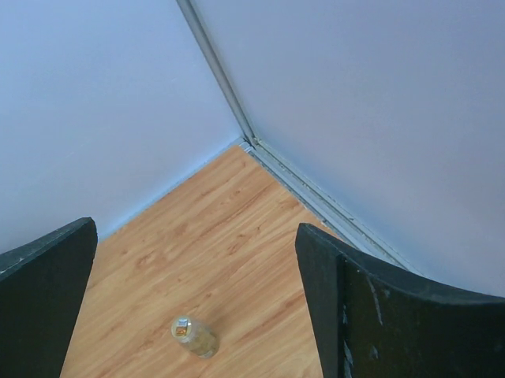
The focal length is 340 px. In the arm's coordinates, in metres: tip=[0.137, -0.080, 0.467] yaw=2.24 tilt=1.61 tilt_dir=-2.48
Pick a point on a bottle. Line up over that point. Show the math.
Bottle: pixel (192, 334)
Spot straight below the gripper: below the image
Error right in the image ≈ -0.197 m
Error up in the image ≈ 0.097 m
Image right, in the arm's axes = (cos(yaw), sin(yaw)) = (cos(2.24), sin(2.24)) = (-0.620, 0.784)
Image up, in the arm's axes = (-sin(yaw), cos(yaw)) = (-0.784, -0.620)
Move = error right × image right + error up × image up = -0.197 × (-0.620, 0.784) + 0.097 × (-0.784, -0.620) = (0.046, -0.215) m
New position = tip + move = (0.137, -0.080) + (0.046, -0.215) = (0.183, -0.295) m
Length of the move = √(0.046² + (-0.215)²) = 0.220 m
Lined up already (within 0.02 m)? 0.220 ≥ 0.02, so no
